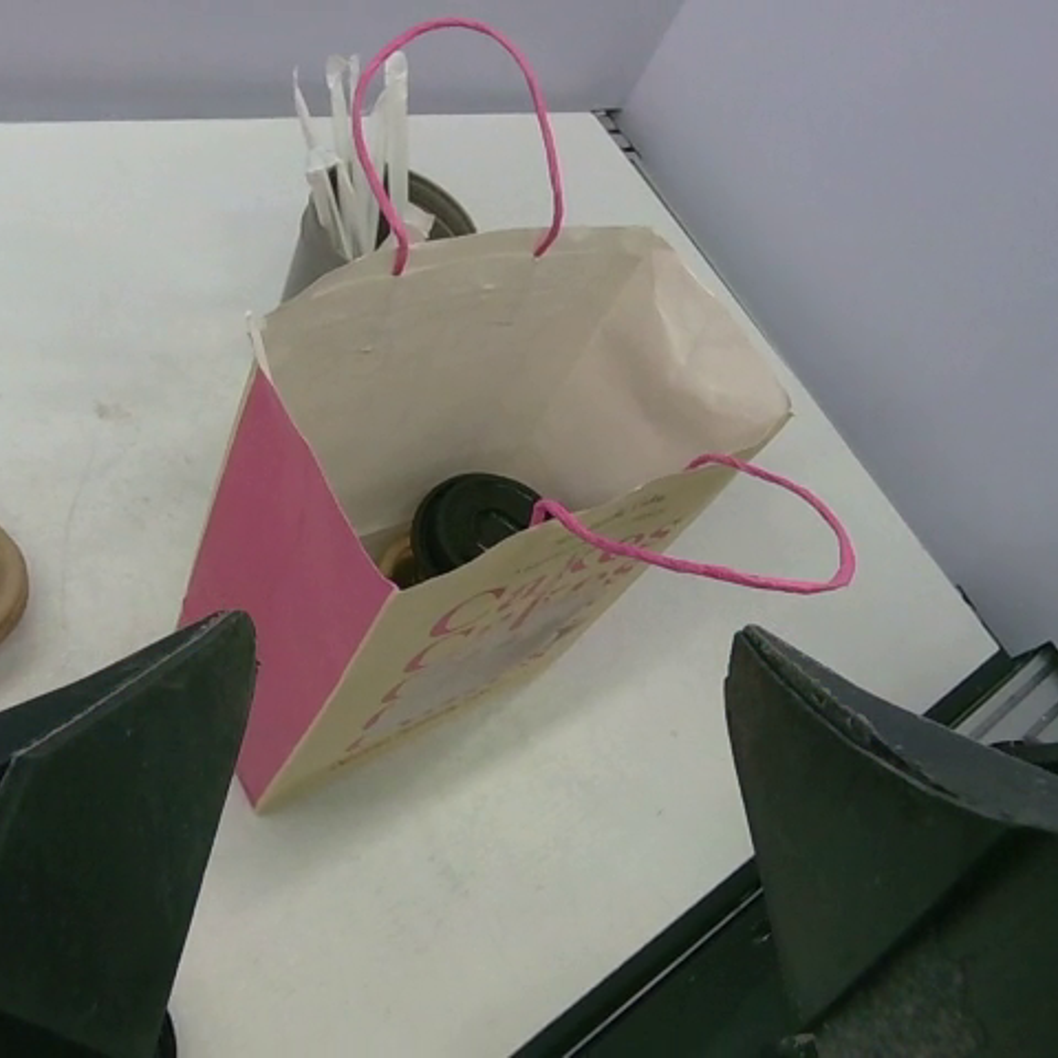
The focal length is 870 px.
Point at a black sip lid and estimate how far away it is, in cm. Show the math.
Location: (468, 512)
Edge pixels: (412, 543), (526, 486)
Apparent size = √((526 - 412)² + (543 - 486)²) = 127 px
Real size ≈ 7.2 cm
Depth = focal length × real size / apparent size = 870 × 7.2 / 127 = 49.3 cm
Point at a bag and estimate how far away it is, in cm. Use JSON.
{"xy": [560, 362], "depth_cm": 46.2}
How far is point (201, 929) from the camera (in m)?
0.424
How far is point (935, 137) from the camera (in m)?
0.752
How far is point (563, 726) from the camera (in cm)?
56.5
